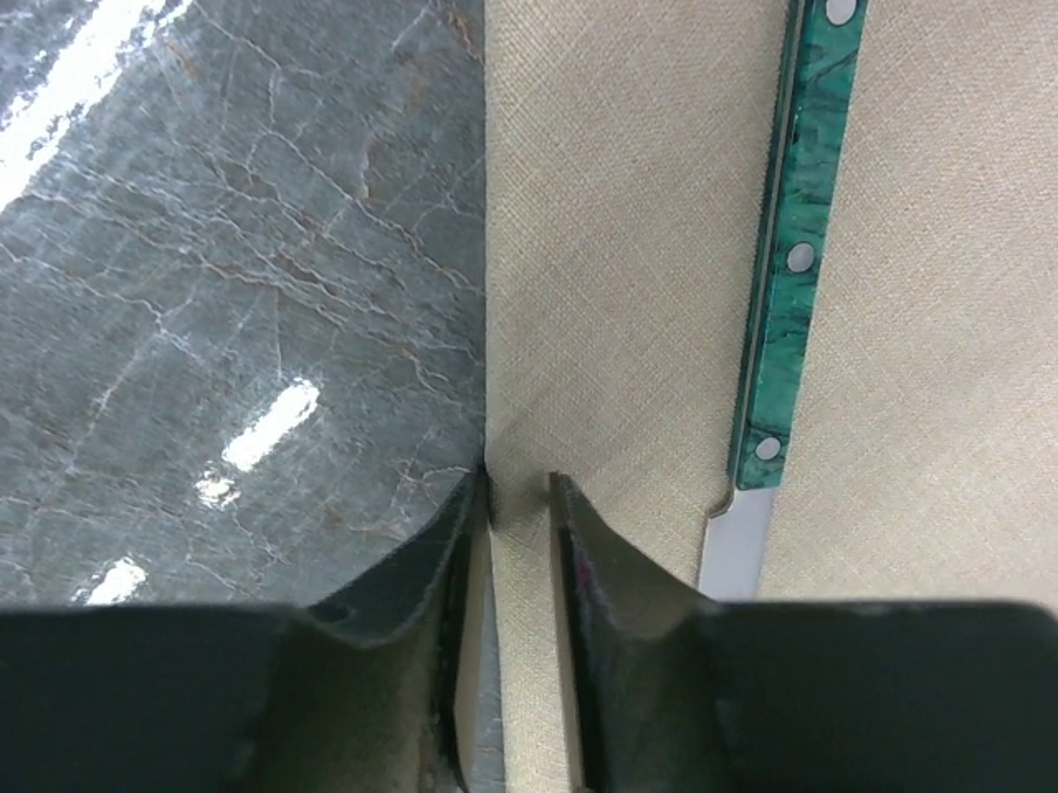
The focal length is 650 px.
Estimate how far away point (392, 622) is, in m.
0.070
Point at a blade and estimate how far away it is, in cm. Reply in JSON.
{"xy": [736, 532], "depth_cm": 17.6}
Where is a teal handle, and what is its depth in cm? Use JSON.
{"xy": [820, 48], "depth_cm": 12.0}
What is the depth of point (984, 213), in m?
0.149
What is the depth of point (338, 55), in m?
0.111
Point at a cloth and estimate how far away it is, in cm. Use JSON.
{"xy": [630, 106], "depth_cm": 12.4}
